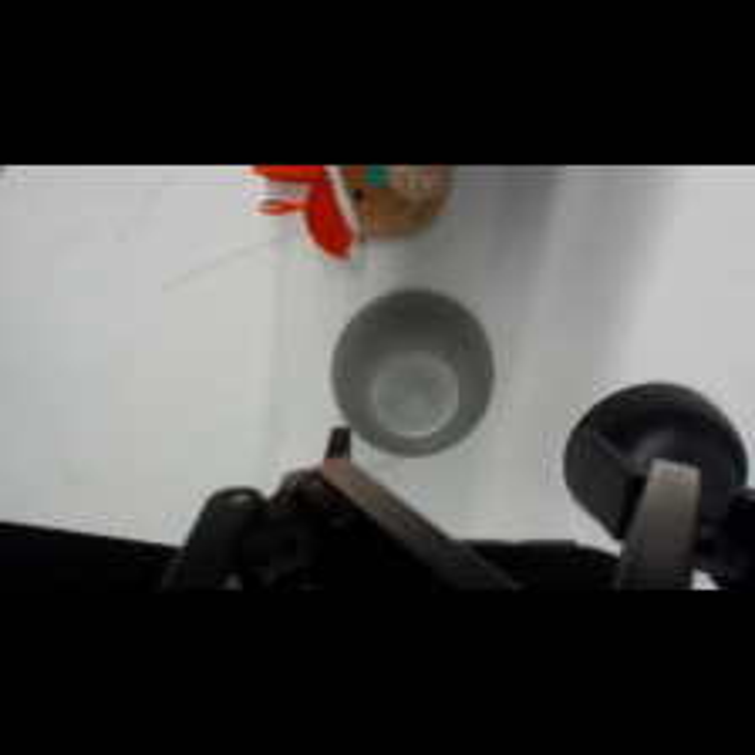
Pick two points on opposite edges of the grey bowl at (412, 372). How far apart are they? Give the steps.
Physical size: about 16.4 cm
Edge pixels: (357, 316), (471, 431)
Apparent size = sqrt((471 - 357)^2 + (431 - 316)^2) = 162 px
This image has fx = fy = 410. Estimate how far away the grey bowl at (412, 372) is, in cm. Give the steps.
Distance from the camera = focal length * physical size / apparent size = 410 * 16.4 / 162 = 41.5 cm
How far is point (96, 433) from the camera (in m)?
0.48
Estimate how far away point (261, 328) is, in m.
0.44
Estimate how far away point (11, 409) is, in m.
0.48
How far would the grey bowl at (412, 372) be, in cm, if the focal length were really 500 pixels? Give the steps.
Distance from the camera = focal length * physical size / apparent size = 500 * 16.4 / 162 = 50.6 cm
